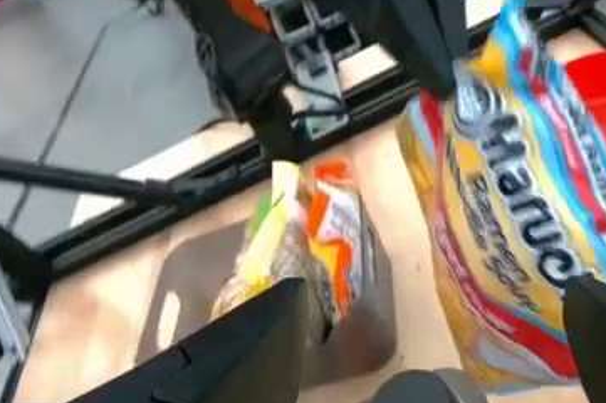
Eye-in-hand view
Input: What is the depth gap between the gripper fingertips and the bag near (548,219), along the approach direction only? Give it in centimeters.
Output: 4.0cm
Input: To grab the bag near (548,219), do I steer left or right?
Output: right
